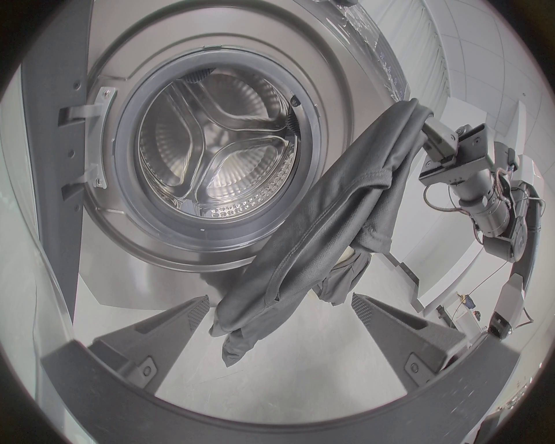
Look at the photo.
Point (329, 331) — depth, in centimetres?
Answer: 57.3 centimetres
the depth at point (362, 340), in centimetres?
Answer: 58.5 centimetres
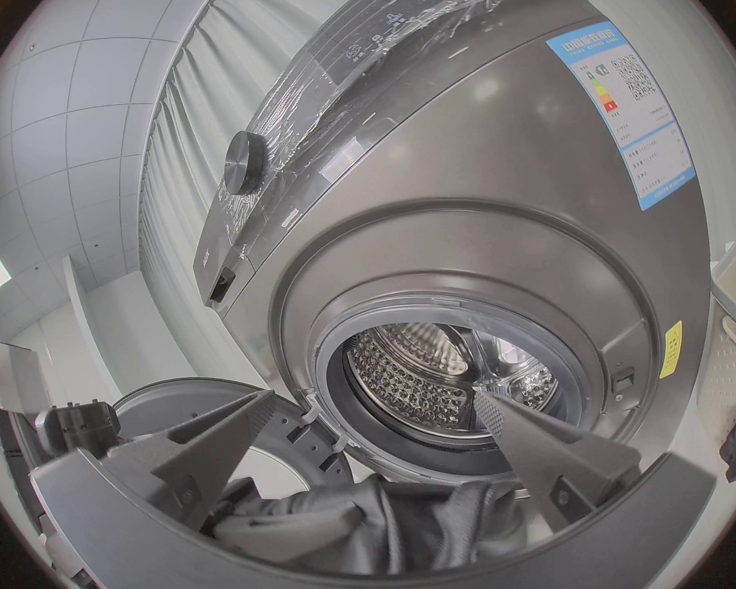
Point (342, 451) — depth, in centimetres?
Answer: 32.8 centimetres
the depth at point (357, 236), in centimetres?
Answer: 15.8 centimetres
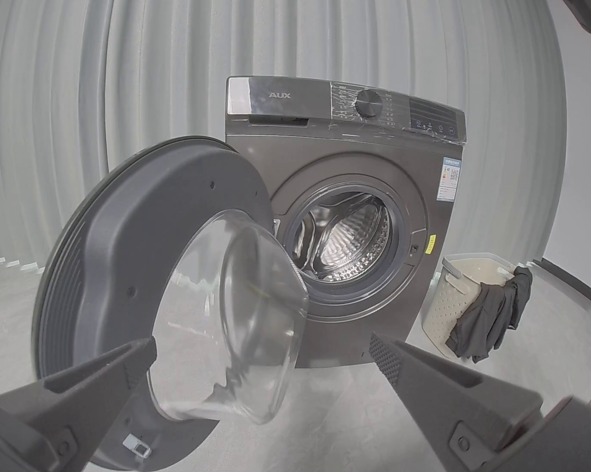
Point (409, 161) — depth, in centimetres?
Answer: 48.9 centimetres
the depth at point (312, 128), in centimetres?
Answer: 43.4 centimetres
